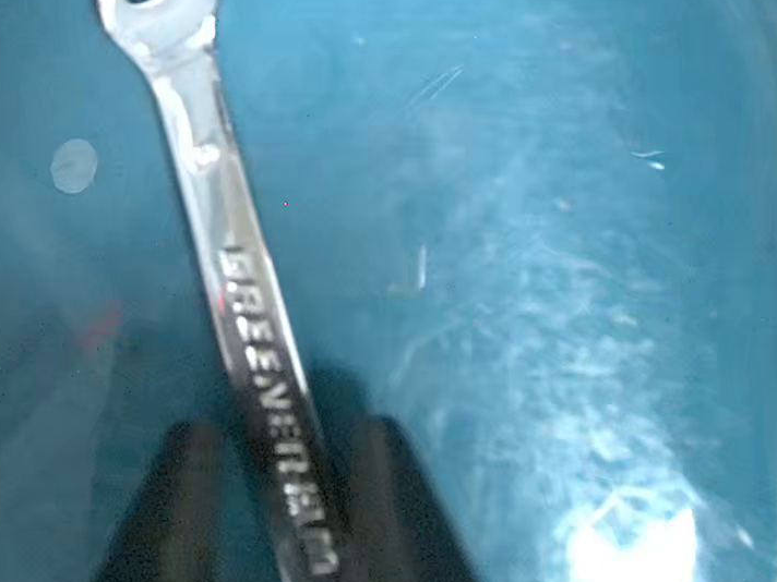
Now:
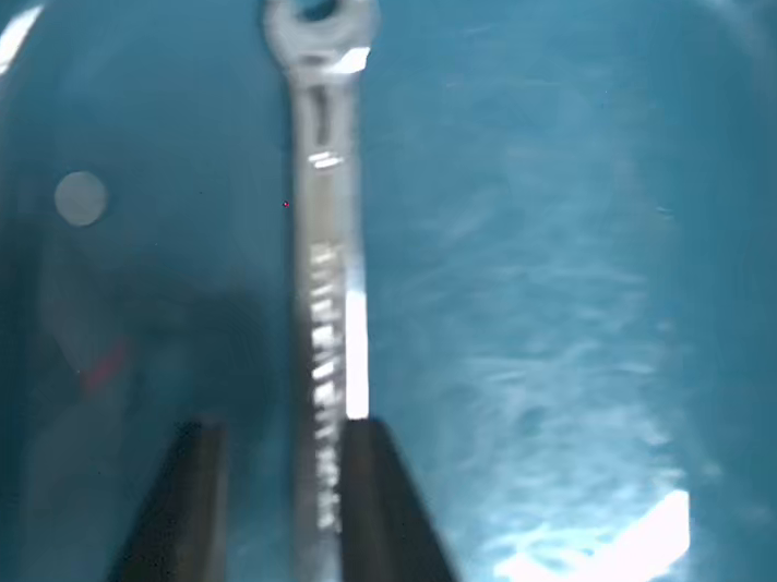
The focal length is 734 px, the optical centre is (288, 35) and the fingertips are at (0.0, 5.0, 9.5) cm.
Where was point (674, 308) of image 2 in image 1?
[632, 297]
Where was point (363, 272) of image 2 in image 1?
[270, 274]
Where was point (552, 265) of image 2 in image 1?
[485, 251]
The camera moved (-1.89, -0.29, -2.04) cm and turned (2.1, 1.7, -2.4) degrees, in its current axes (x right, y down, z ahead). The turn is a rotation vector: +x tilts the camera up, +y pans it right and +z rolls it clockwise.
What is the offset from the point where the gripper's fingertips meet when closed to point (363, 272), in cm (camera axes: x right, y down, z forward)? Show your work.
Same point in image 1: (270, 274)
Lens distortion: small
Corrected for the turn = (270, 274) rotated by (-2.1, -1.7, 2.4) degrees = (237, 303)
Parallax in x = 237 - 363 = -126 px
Pixels from centre = 237 - 288 = -51 px
Depth = (focal length × move right - pixels from centre × move ahead) / parallax = (734 × (-1.89) - (-51) × (-2.04)) / (-126) = (-1387.26 - 104.04) / (-126) = -1491.3 / (-126) = 11.8 cm
Right of the camera ≈ 1.2 cm
Down from the camera ≈ 3.6 cm
Offset = (right, down, depth) - fingertips = (1.2, 3.6, 11.8) - (0.0, 5.0, 9.5) = (1.2, -1.4, 2.3) cm
Between the fingers? no
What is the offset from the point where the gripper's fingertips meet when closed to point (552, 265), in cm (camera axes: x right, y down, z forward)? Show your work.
Same point in image 1: (485, 251)
Lens distortion: small
Corrected for the turn = (485, 251) rotated by (-2.1, -1.7, 2.4) degrees = (454, 287)
Parallax in x = 454 - 552 = -98 px
Pixels from centre = 454 - 288 = 166 px
Depth = (focal length × move right - pixels from centre × move ahead) / parallax = (734 × (-1.89) - 166 × (-2.04)) / (-98) = (-1387.26 - (-338.64)) / (-98) = -1048.62 / (-98) = 10.7 cm
Right of the camera ≈ 3.9 cm
Down from the camera ≈ 3.1 cm
Offset = (right, down, depth) - fingertips = (3.9, 3.1, 10.7) - (0.0, 5.0, 9.5) = (3.9, -1.9, 1.2) cm
Between the fingers? no
